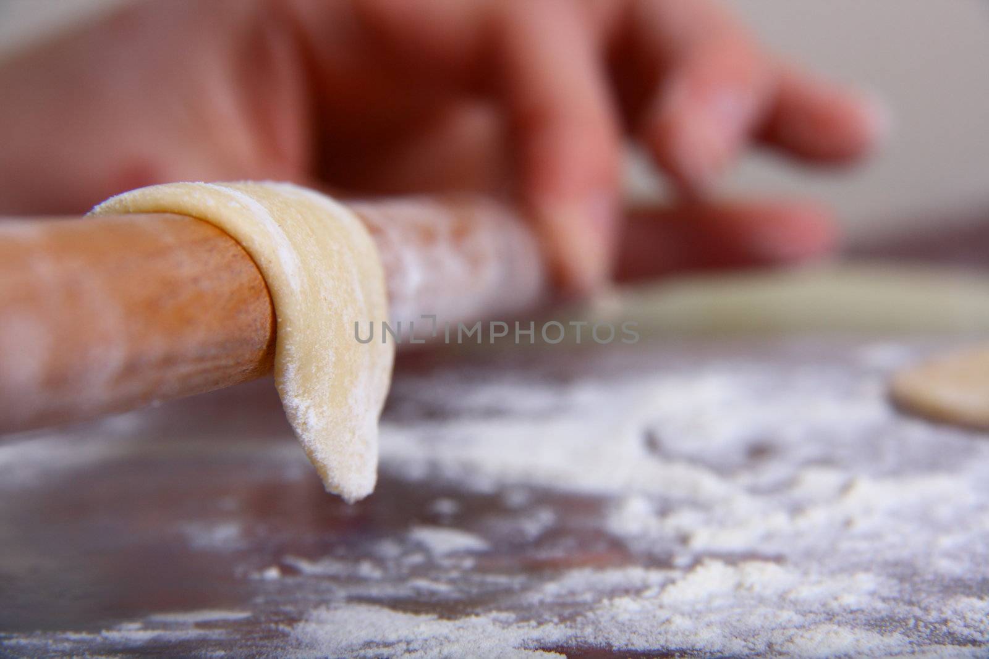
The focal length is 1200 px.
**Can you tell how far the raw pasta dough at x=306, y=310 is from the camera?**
179 millimetres.

